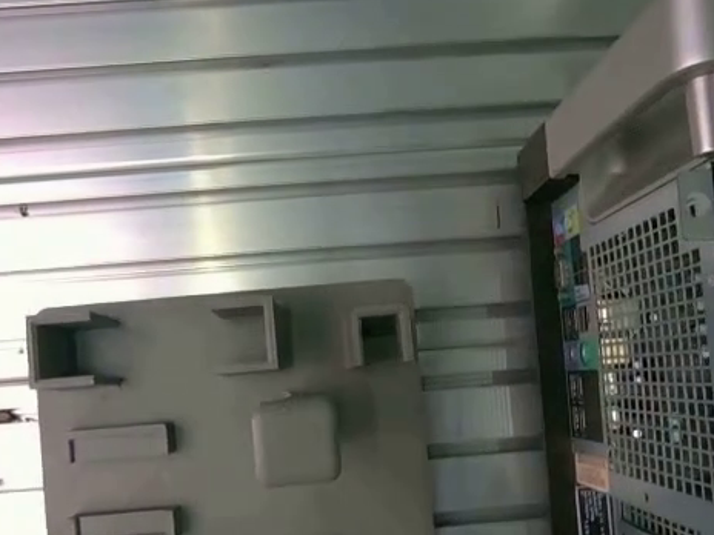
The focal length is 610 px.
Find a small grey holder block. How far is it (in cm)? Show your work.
Position in the image: (54, 332)
Opposite edges: (71, 311), (75, 388)
Size in pixels = √((75 - 71)² + (388 - 311)²) = 77 px
True size ≈ 3.9 cm
Depth = focal length × true size / size in pixels = 610 × 3.9 / 77 = 30.9 cm
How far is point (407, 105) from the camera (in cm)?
36.1
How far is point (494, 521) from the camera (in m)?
0.353
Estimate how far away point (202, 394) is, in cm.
34.4
